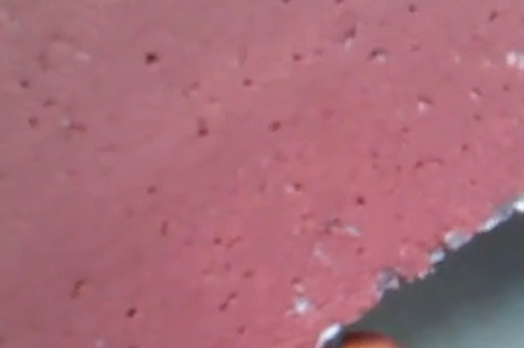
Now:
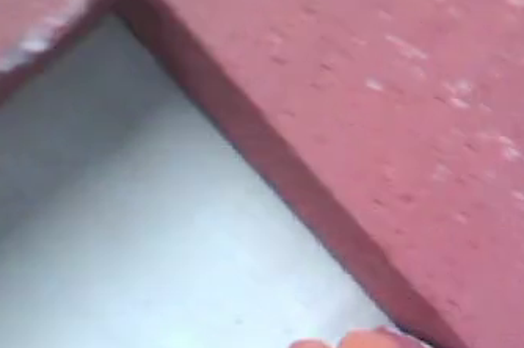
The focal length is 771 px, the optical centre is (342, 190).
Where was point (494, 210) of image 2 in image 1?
out of view
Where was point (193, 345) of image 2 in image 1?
out of view
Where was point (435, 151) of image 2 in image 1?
out of view
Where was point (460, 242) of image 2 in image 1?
out of view
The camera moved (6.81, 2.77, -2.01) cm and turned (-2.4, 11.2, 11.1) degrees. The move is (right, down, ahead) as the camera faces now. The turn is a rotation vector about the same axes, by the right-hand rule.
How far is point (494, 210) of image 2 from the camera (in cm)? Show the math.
In image 1: out of view, so can't triangulate
Depth: about 17.5 cm
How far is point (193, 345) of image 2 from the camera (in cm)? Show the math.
In image 1: out of view, so can't triangulate
Depth: about 20.0 cm
